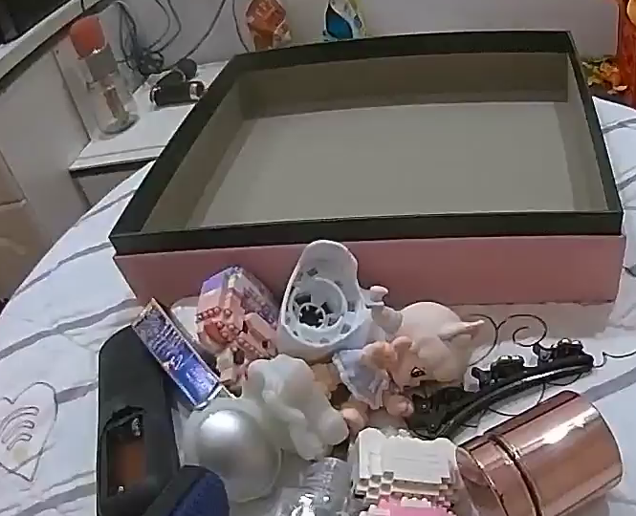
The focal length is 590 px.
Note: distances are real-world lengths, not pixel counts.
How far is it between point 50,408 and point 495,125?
1.190ft

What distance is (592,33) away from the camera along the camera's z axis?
3.637ft

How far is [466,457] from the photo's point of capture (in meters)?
0.21

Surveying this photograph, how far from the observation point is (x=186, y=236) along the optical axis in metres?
0.32

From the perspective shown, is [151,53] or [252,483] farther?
[151,53]

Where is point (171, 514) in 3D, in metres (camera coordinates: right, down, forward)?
(-0.027, 0.043, 0.094)

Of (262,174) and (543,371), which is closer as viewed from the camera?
(543,371)

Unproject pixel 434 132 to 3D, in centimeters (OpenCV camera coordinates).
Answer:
(8.5, -9.5, 43.3)

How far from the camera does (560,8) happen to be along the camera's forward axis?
3.582 ft

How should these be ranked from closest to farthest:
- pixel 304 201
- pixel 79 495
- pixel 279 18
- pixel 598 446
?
pixel 598 446, pixel 79 495, pixel 304 201, pixel 279 18

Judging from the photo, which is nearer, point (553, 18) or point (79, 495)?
point (79, 495)

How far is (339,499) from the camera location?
0.24 metres

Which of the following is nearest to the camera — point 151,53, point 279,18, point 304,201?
point 304,201

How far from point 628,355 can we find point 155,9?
1359 millimetres

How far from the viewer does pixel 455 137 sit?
1.382 ft

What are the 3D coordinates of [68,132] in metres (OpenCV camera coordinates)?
(-0.555, -0.273, 1.190)

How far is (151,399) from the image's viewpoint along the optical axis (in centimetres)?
27.8

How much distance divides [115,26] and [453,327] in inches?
52.88

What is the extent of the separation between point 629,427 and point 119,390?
252 millimetres

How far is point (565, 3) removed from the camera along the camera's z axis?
108.0 cm

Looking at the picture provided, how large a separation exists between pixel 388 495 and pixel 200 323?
12.5cm

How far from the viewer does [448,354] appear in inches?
9.96

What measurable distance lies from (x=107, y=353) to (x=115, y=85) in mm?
1005
